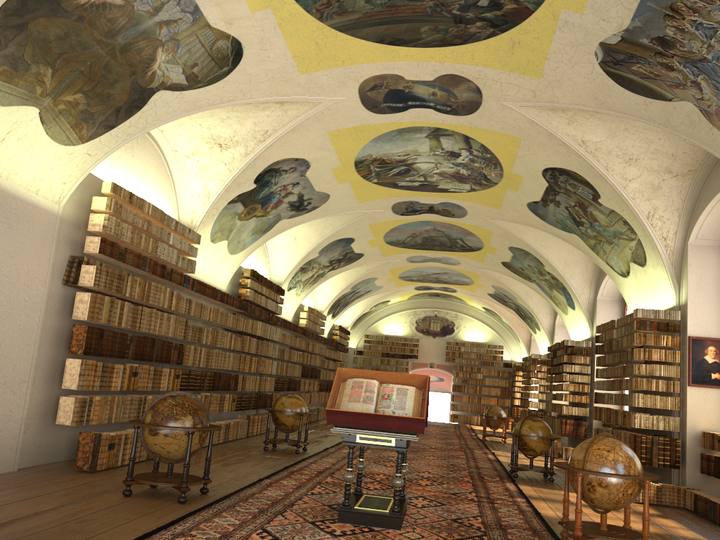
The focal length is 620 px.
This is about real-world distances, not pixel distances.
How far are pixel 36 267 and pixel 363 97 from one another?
675cm

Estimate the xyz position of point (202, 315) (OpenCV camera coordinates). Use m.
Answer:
(-3.75, 0.78, 14.82)

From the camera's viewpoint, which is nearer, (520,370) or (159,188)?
(159,188)

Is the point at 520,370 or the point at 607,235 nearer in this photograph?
the point at 607,235

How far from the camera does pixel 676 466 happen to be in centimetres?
1216

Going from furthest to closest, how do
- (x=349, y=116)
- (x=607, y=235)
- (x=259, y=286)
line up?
(x=259, y=286) > (x=607, y=235) > (x=349, y=116)

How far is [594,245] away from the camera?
16266mm

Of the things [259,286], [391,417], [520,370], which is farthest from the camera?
[520,370]

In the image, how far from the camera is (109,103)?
9.71 metres

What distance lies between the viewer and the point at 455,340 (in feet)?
127

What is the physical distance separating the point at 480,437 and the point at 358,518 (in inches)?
773

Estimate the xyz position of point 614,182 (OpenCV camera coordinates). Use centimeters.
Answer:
(521, -205, 1277)

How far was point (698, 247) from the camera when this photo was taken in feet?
42.3

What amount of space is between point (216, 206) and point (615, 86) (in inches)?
352

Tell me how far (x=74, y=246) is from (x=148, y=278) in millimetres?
2754

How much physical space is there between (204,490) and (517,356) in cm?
3128

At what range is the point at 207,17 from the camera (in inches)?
361

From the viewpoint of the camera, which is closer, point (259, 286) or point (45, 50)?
point (45, 50)

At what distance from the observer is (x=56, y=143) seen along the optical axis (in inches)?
371

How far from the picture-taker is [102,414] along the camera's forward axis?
422 inches

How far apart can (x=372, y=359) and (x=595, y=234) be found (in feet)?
78.4

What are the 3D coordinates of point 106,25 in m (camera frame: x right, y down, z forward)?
(-3.44, -3.49, 8.47)

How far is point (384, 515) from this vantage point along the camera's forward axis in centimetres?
780
